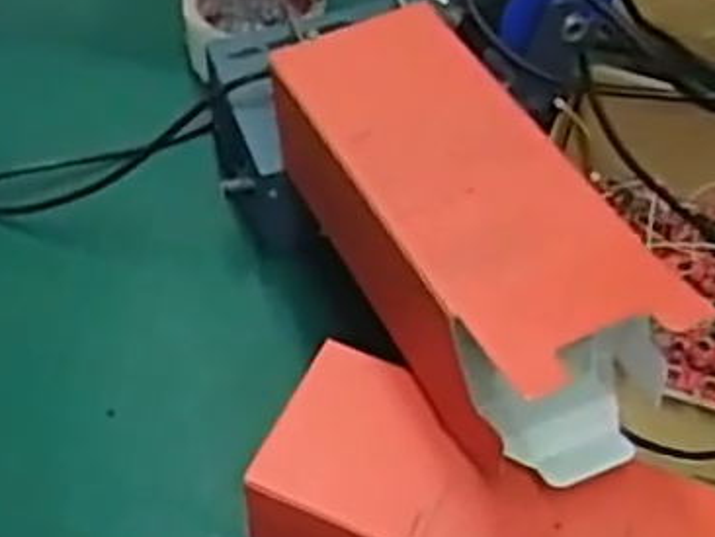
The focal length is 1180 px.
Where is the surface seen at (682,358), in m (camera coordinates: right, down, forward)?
(0.163, 0.045, 0.605)

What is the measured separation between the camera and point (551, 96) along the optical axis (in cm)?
64.5

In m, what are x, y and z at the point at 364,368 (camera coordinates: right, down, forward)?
(0.003, 0.045, 0.537)

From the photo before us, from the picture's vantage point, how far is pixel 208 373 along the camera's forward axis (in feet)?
2.094

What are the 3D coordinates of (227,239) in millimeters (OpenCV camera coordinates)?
(-75, -17, 678)

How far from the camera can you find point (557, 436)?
0.505 m

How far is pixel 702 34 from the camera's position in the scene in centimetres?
76.0

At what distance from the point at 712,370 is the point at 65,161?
387 mm

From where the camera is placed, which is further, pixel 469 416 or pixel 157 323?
pixel 157 323

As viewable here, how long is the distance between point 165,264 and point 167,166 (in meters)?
0.072

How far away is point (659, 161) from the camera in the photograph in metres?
0.655

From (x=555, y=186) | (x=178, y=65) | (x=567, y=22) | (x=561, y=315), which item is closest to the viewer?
(x=561, y=315)

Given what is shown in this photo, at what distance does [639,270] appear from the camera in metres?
0.450

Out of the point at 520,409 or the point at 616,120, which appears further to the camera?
the point at 616,120

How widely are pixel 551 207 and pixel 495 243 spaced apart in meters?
0.029

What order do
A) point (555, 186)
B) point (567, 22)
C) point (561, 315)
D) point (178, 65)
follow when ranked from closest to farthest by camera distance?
point (561, 315), point (555, 186), point (567, 22), point (178, 65)

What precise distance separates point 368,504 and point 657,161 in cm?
27.4

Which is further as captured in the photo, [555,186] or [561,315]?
[555,186]

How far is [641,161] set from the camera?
658 millimetres

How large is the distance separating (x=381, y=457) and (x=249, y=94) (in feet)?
0.758

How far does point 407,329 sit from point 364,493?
7.4cm

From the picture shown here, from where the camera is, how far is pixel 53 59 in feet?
2.488

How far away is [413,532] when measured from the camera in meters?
0.488
